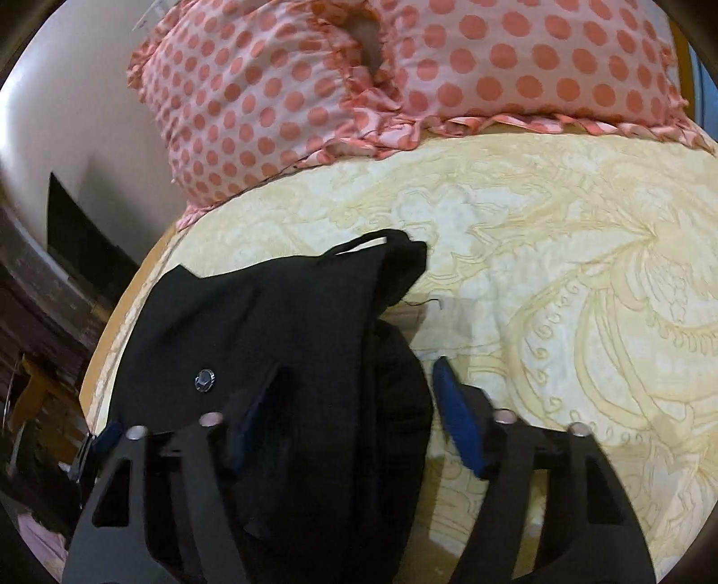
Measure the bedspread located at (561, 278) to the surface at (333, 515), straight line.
5.7 inches.
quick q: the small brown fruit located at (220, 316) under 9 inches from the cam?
No small brown fruit in view.
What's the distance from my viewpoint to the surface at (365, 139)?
10.9 inches.
